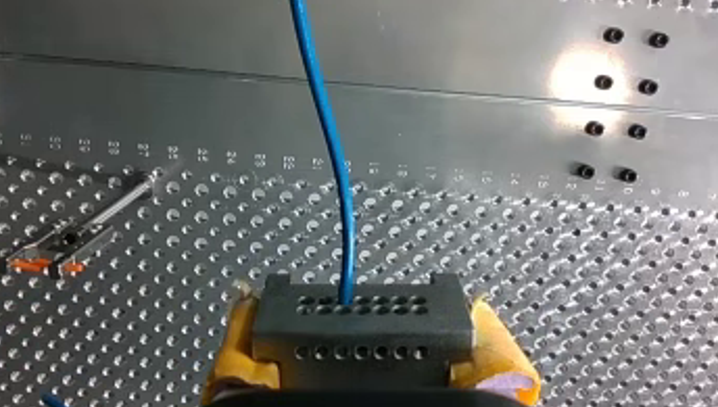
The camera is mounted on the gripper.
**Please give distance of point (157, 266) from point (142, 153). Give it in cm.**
8.3 cm

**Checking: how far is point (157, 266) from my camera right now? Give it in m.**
0.457 m

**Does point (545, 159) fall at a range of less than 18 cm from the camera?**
No

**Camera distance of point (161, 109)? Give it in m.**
0.428 m

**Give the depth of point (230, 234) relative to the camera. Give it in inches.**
17.8 in

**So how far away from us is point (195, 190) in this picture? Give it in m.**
0.443 m

